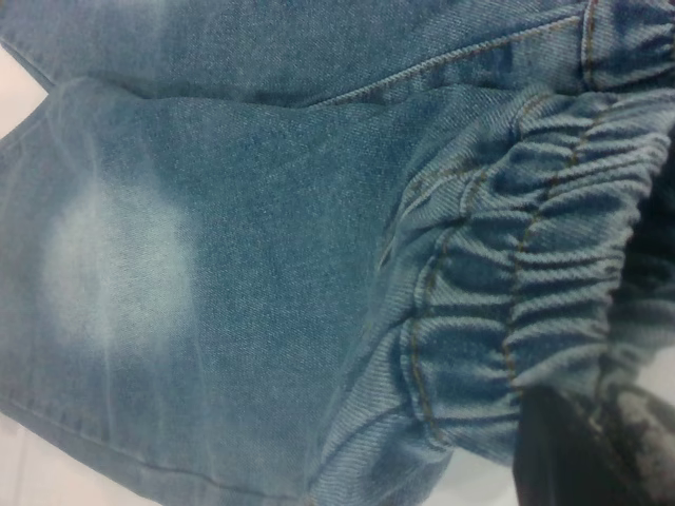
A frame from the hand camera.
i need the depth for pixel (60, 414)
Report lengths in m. 0.390
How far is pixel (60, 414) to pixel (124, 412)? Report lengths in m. 0.068
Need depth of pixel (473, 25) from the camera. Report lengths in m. 0.211
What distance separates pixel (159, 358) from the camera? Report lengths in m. 0.327
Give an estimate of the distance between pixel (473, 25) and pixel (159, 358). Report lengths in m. 0.218
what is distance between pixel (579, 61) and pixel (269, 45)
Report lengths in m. 0.139
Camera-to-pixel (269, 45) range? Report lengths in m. 0.279
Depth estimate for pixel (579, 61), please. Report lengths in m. 0.188
